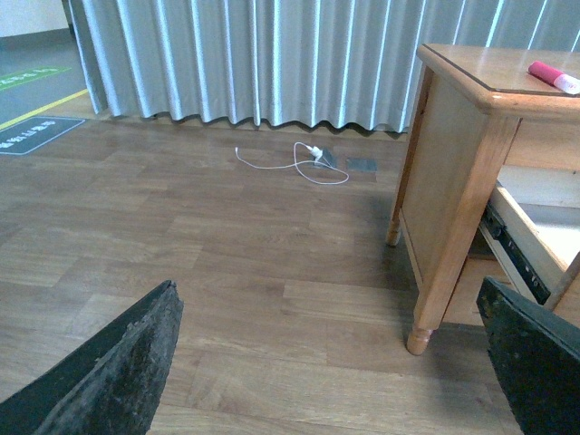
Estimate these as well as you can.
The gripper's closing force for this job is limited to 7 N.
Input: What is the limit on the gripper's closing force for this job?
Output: The closing force is limited to 7 N.
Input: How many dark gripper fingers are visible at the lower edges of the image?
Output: Two gripper fingers are visible.
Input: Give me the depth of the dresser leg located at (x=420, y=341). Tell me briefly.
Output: Around 27.6 inches.
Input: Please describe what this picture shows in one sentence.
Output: The picture shows a room with a wood-look floor, a wooden piece of furniture with an open drawer on the right, a pale curtain at the back, a white cable on the floor, and two dark gripper fingers in the foreground.
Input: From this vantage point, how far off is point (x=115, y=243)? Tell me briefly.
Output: It's roughly 40.1 inches from the lens.
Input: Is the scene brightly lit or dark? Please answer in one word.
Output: Bright
